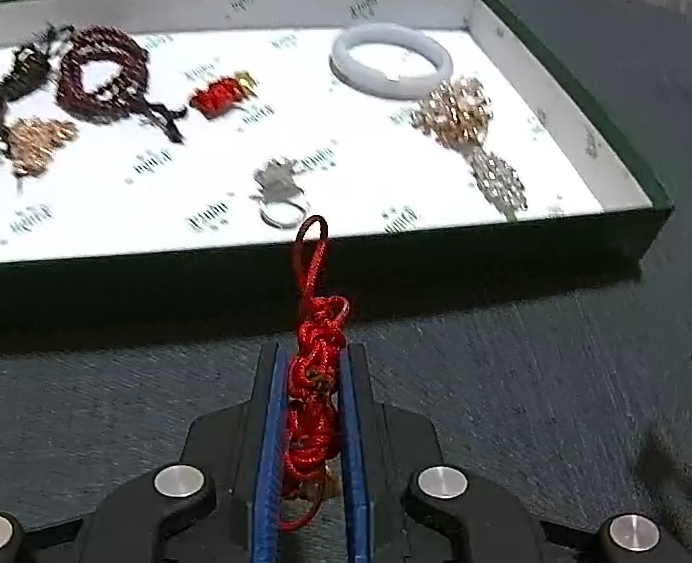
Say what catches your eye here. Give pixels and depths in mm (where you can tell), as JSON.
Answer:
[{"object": "white jade bangle", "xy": [392, 59]}, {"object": "red knotted cord charm", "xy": [314, 397]}, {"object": "green tray", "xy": [214, 282], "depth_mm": 190}, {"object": "dark bead necklace", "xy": [104, 77]}]

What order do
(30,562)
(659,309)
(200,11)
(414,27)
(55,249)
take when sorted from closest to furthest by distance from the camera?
(30,562) < (55,249) < (659,309) < (200,11) < (414,27)

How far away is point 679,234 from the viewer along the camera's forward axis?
27.3cm

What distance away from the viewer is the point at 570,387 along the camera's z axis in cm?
20.8

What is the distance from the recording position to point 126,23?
31.1cm

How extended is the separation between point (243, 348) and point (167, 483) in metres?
0.124

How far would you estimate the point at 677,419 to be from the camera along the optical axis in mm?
203

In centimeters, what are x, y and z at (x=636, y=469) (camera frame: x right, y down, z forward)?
(9.9, 6.6, 18.9)

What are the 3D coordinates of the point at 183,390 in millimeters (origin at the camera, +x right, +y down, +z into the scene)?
(-50, 35, 188)

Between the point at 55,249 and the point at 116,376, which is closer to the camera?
the point at 116,376

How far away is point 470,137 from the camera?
0.286m

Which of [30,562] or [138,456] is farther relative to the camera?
[138,456]

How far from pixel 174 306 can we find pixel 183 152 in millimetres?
91

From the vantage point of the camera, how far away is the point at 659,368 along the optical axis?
218 millimetres

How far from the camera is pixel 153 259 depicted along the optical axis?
17.5cm

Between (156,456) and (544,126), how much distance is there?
25.1 centimetres

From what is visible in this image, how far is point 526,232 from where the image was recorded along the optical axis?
0.690 feet

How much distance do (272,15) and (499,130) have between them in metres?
0.147
